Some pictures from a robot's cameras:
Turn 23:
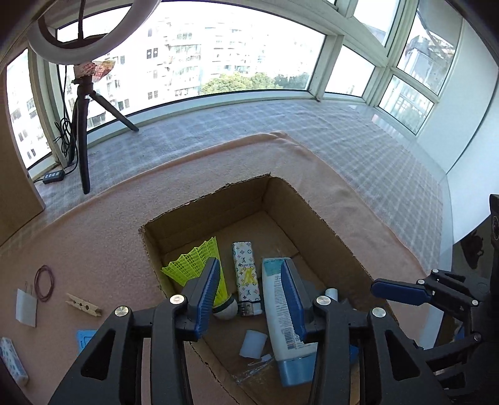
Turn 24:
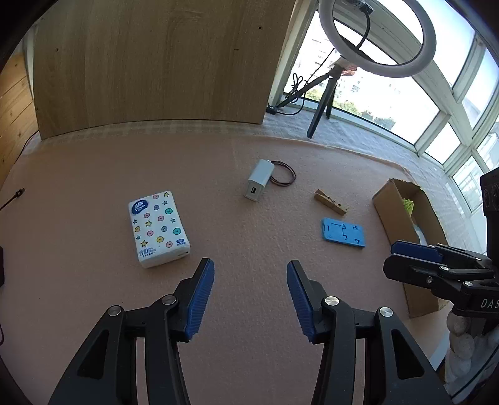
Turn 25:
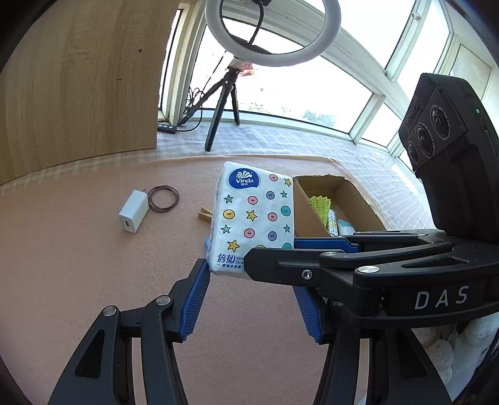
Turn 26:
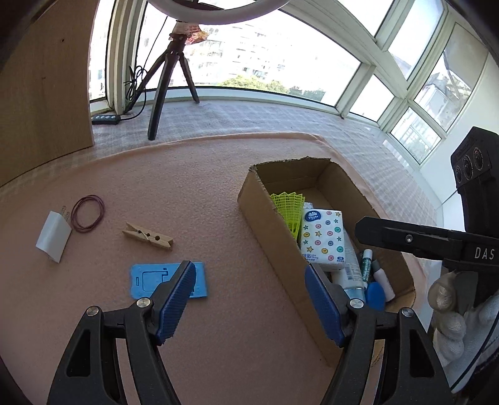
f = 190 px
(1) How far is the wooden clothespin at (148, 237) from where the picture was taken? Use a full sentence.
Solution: The scene depth at the wooden clothespin at (148, 237) is 7.2 in.
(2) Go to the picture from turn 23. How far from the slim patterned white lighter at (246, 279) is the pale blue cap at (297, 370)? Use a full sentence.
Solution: The pale blue cap at (297, 370) and the slim patterned white lighter at (246, 279) sit about 4.3 in from each other.
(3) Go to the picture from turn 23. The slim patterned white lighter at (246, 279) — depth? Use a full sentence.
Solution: From where the picture was taken, the slim patterned white lighter at (246, 279) is about 7.6 in away.
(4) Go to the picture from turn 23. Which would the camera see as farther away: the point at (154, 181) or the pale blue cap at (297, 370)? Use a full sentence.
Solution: Of the point at (154, 181) and the pale blue cap at (297, 370), the one sitting further away is the point at (154, 181).
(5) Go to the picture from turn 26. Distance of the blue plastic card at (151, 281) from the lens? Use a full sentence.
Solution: By my estimate, the blue plastic card at (151, 281) is 6.4 in from the camera.
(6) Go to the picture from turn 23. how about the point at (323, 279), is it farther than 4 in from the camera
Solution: Yes.
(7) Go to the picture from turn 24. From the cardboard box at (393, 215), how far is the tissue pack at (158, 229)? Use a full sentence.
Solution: The tissue pack at (158, 229) lies at a distance from the cardboard box at (393, 215) of about 14.4 in.
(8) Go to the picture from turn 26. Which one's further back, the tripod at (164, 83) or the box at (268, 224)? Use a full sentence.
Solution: In terms of distance to the camera, between the tripod at (164, 83) and the box at (268, 224) the larger belongs to the tripod.
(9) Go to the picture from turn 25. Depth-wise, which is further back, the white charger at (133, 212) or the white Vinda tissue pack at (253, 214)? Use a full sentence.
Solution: Of the white charger at (133, 212) and the white Vinda tissue pack at (253, 214), the one sitting further away is the white charger.
